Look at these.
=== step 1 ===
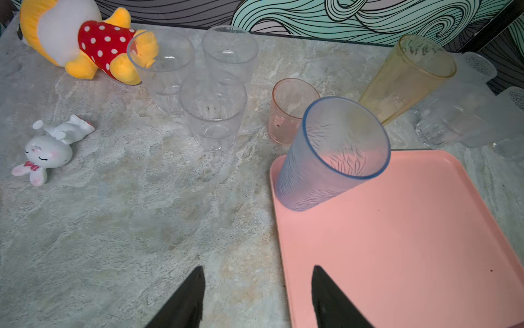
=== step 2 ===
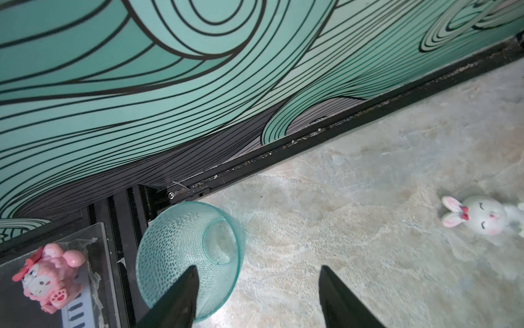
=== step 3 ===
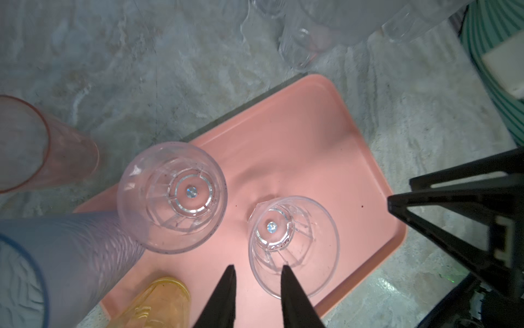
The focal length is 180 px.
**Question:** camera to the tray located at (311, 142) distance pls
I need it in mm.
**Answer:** 268 mm

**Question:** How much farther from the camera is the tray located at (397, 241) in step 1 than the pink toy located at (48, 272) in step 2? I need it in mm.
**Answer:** 74 mm

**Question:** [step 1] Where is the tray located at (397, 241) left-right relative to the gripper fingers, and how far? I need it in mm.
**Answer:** right 214 mm

